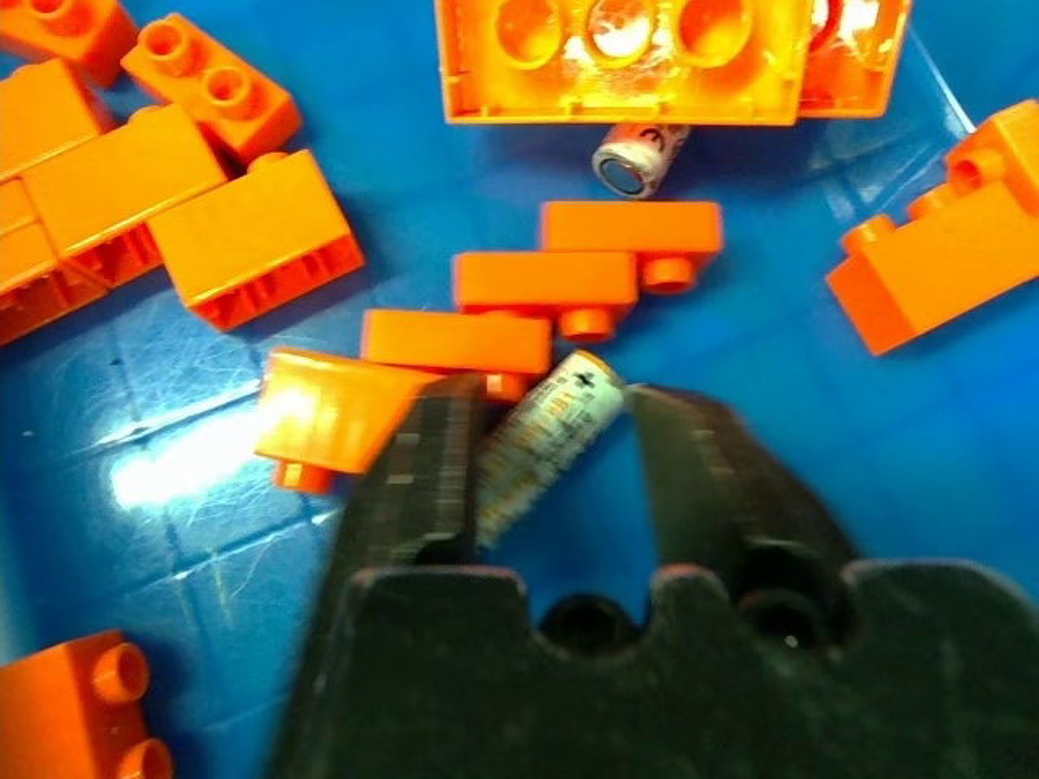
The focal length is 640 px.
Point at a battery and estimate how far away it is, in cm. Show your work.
Pixel: (543, 437)
Edges: (504, 420), (561, 473)
Apparent span = √((561 − 504)² + (473 − 420)²) = 78 px
Actual span ≈ 1.3 cm
Distance = focal length × actual span / apparent span = 640 × 1.3 / 78 = 10.7 cm
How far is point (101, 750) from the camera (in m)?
0.09
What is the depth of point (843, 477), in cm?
11.6
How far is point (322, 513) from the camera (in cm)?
11.2
